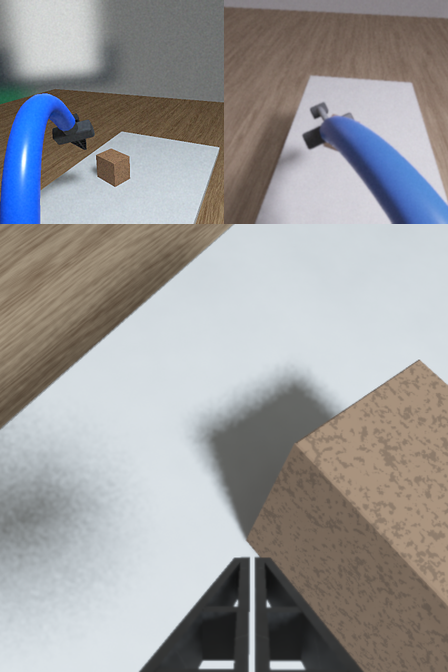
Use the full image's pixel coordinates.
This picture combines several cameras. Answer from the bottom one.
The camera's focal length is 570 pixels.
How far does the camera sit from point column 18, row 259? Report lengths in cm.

147.3 centimeters

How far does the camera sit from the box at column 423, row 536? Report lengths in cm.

20.9 centimeters

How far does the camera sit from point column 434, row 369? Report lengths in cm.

39.6 centimeters

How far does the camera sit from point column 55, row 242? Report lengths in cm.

152.7 centimeters

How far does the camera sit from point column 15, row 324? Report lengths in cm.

136.1 centimeters

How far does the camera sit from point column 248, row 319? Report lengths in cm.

39.1 centimeters

